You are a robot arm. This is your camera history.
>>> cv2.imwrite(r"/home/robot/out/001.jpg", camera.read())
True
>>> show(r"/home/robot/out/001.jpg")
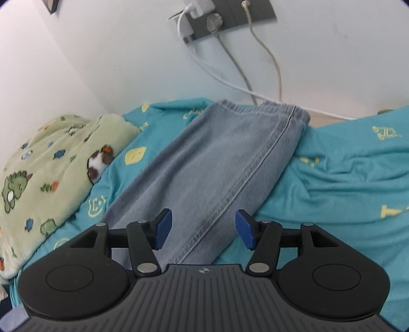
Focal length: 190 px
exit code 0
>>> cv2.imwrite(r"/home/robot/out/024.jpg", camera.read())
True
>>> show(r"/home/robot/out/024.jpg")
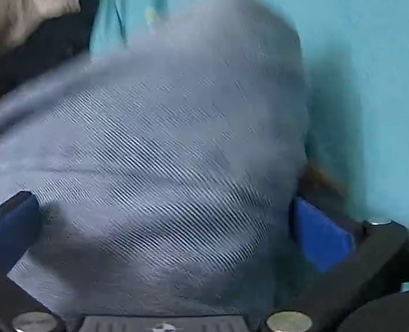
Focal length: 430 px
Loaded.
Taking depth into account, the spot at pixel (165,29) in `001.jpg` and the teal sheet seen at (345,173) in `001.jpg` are 483 mm apart.
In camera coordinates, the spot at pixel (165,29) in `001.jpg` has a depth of 376 mm.
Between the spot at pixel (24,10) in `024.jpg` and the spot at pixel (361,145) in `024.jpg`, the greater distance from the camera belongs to the spot at pixel (24,10) in `024.jpg`.
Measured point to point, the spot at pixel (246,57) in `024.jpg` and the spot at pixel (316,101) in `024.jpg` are 86 mm apart.
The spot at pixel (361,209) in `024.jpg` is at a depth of 173 mm.
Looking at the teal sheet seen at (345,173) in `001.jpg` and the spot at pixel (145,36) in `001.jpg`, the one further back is the spot at pixel (145,36) in `001.jpg`.
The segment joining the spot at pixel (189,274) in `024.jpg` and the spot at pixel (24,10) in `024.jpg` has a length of 815 mm.
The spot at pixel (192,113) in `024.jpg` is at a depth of 133 mm.
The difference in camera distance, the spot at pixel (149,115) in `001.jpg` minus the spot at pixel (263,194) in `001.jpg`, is 442 mm.
